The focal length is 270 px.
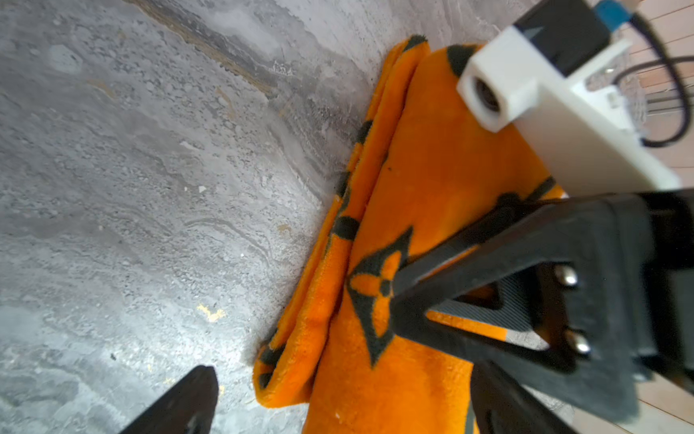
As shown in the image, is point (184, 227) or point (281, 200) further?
point (281, 200)

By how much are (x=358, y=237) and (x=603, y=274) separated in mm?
103

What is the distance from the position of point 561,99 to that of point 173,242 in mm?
180

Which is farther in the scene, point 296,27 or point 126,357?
point 296,27

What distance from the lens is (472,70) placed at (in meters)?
0.106

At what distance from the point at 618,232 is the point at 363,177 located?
0.114 m

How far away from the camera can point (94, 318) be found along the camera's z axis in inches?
4.98

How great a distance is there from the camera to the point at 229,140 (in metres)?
0.148

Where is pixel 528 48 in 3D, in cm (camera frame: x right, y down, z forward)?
(6.6, -5.8, 9.7)

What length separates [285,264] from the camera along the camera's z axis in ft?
0.568

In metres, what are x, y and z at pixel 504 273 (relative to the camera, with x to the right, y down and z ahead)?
(0.053, 0.018, 0.089)

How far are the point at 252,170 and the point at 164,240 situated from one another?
5.6 centimetres

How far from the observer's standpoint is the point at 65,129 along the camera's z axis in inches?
4.48

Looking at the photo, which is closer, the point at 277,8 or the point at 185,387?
the point at 185,387

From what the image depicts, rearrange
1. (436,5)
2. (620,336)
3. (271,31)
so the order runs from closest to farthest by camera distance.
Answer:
(620,336) → (271,31) → (436,5)

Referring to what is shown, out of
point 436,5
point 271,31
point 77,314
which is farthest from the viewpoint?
point 436,5

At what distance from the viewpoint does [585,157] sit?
0.335ft

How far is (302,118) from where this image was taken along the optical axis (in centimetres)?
16.7

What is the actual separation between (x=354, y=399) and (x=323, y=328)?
0.115 ft

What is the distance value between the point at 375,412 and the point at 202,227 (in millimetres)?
125

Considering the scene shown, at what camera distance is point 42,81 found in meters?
0.109

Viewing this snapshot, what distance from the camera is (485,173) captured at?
0.134 meters

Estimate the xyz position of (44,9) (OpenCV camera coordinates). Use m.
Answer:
(-0.121, -0.078, 0.107)
